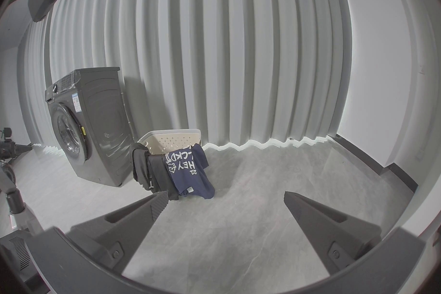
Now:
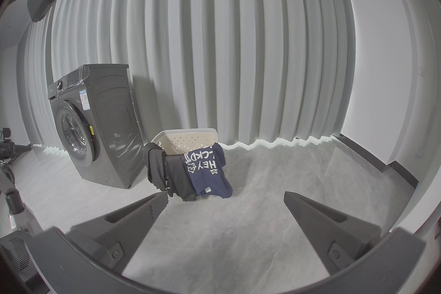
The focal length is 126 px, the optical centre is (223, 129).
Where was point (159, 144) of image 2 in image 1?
[146, 145]
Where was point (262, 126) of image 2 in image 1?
[254, 127]
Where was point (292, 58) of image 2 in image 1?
[284, 56]
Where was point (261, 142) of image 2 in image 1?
[252, 142]
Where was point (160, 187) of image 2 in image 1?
[145, 186]
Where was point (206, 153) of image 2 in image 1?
[185, 154]
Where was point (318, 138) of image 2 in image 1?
[313, 139]
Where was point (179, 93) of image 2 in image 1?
[169, 94]
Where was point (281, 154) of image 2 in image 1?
[272, 155]
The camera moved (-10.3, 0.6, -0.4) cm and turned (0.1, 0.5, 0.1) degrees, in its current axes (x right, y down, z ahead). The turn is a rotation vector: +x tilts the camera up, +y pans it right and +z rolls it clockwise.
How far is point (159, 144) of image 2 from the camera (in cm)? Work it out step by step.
Match in image 1: (146, 145)
Lens distortion: too large to triangulate
Depth ≈ 73.6 cm
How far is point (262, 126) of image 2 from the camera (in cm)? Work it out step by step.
Match in image 1: (254, 127)
Lens distortion: small
Corrected for the turn = (254, 127) rotated by (-0.1, -0.5, -0.1) degrees = (253, 127)
Parallax in x = 253 - 262 = -9 px, too small to triangulate
Depth ≈ 121.9 cm
